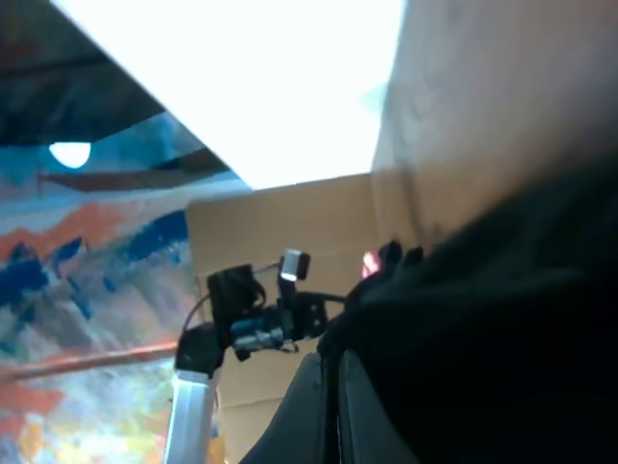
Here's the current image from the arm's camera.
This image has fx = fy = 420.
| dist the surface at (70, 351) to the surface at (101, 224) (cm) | 43.6 |
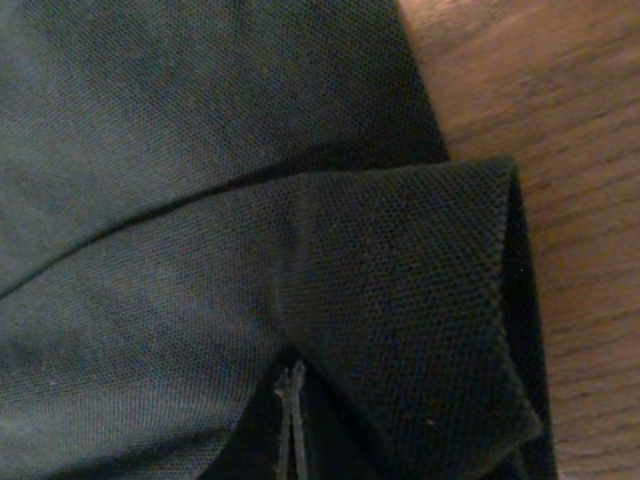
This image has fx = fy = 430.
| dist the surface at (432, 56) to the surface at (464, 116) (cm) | 1.3 |
